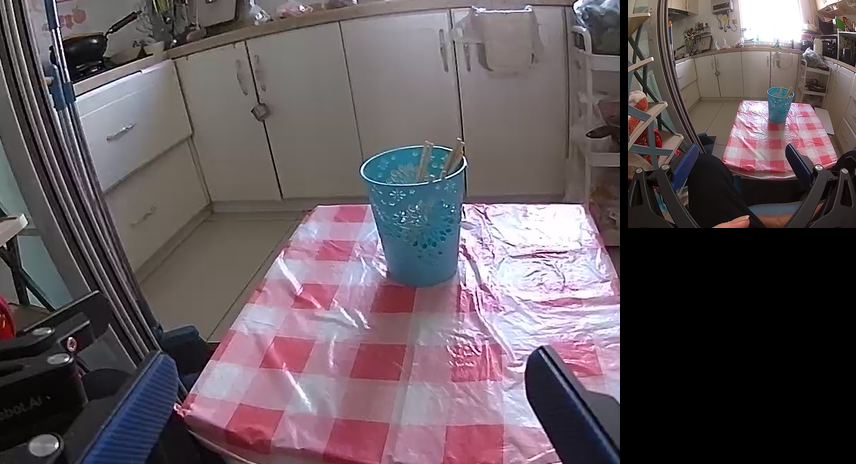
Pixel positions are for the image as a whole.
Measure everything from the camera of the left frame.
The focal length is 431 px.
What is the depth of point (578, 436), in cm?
8.2
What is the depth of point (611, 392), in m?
0.353
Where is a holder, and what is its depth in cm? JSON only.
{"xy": [413, 213], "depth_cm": 51.0}
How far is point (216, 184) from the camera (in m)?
1.821
